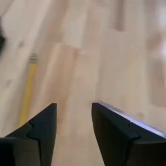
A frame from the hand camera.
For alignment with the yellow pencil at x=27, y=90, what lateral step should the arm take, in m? It comes to 0.062 metres to the left.
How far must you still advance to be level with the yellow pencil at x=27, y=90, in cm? 11.4 centimetres along the approach axis.
